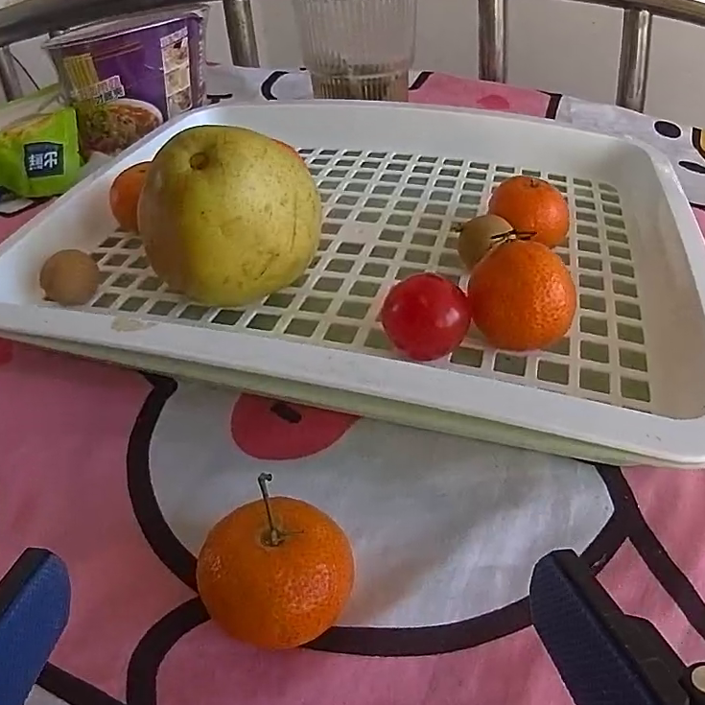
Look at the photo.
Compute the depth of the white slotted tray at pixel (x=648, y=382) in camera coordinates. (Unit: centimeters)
18.4 centimeters

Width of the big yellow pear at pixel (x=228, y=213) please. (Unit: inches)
2.7 inches

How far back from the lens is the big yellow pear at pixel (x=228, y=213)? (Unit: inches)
7.5 inches

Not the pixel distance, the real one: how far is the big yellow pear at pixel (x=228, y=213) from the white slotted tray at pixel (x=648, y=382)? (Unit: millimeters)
159 millimeters

